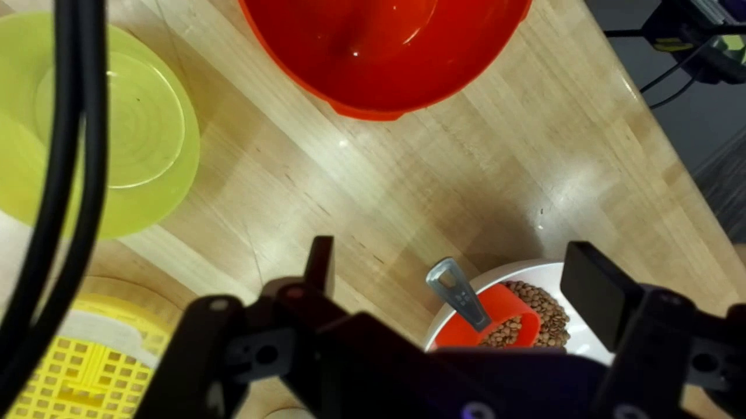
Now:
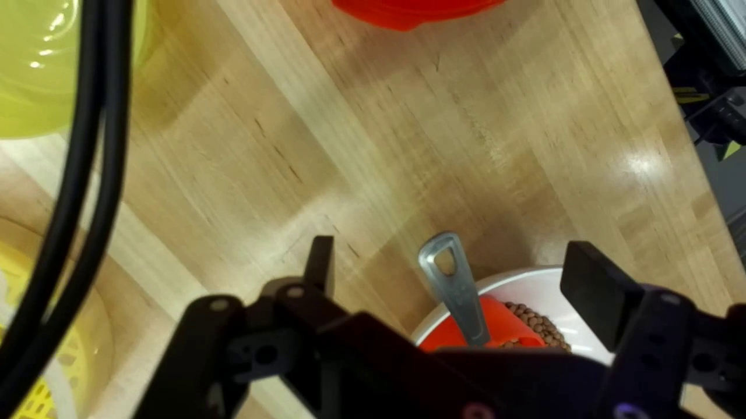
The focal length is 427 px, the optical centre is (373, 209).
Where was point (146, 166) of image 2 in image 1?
[209, 224]
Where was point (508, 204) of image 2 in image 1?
[500, 203]
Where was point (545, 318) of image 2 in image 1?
[541, 289]
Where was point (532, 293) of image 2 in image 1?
[530, 274]
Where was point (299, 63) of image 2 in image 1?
[313, 125]
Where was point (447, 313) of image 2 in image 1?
[455, 310]
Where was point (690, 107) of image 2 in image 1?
[679, 54]
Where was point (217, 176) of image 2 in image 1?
[263, 222]
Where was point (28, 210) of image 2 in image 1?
[129, 269]
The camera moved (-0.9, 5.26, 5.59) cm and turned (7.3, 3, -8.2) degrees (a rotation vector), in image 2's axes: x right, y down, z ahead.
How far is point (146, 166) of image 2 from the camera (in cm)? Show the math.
Match in image 1: (209, 224)
Lens distortion: small
Corrected for the turn = (209, 224) rotated by (-7.3, -3, 8.2) degrees = (177, 254)
Disparity in y = 254 - 166 = 88 px
Pixels from centre = 254 - 209 = 45 px
Depth = (focal length · move down - pixels from centre · move ahead) / disparity = (427 · 5.26 - 45 · 5.59) / 88 = (2246.02 - 251.55) / 88 = 1994.47 / 88 = 22.7 cm
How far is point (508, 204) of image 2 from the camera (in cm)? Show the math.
Match in image 1: (500, 203)
Lens distortion: small
Corrected for the turn = (500, 203) rotated by (-7.3, -3, 8.2) degrees = (473, 274)
Disparity in y = 274 - 204 = 70 px
Pixels from centre = 274 - 209 = 65 px
Depth = (focal length · move down - pixels from centre · move ahead) / disparity = (427 · 5.26 - 65 · 5.59) / 70 = (2246.02 - 363.35) / 70 = 1882.67 / 70 = 26.9 cm
